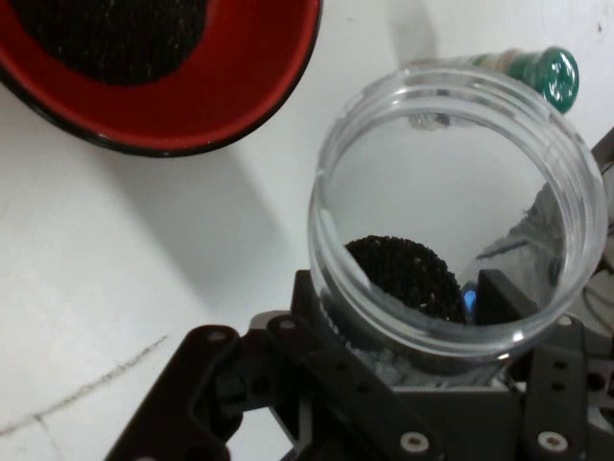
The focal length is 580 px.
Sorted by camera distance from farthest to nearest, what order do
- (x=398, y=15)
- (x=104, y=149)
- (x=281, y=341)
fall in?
(x=398, y=15)
(x=104, y=149)
(x=281, y=341)

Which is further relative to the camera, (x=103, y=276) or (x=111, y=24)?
(x=103, y=276)

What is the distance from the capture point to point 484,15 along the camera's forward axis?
0.418 metres

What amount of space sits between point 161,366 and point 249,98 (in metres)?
0.158

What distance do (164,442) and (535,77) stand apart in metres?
0.278

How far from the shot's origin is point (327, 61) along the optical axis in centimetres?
35.5

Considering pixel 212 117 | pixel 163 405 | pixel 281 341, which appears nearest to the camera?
pixel 163 405

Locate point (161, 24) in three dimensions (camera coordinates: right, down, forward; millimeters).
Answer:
(-71, -100, 285)

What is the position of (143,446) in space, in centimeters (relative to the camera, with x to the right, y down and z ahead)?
(-2.8, 3.6, 9.8)

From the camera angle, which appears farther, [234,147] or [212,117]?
[234,147]

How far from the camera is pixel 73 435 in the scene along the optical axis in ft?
1.003

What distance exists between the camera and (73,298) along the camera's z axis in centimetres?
29.5

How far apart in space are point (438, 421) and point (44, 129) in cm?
23.8

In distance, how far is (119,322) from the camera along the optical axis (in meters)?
0.309

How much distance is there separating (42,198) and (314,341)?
0.200m

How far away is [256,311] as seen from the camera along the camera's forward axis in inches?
13.93

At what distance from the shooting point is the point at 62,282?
290 mm

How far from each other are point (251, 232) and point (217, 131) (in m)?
0.098

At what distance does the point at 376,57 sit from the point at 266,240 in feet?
0.454

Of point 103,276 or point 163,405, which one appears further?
point 103,276

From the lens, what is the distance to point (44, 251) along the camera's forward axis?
0.930ft

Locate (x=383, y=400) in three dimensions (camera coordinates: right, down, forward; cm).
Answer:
(1.3, 3.0, 10.3)

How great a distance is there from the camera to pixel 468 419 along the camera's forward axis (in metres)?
0.108
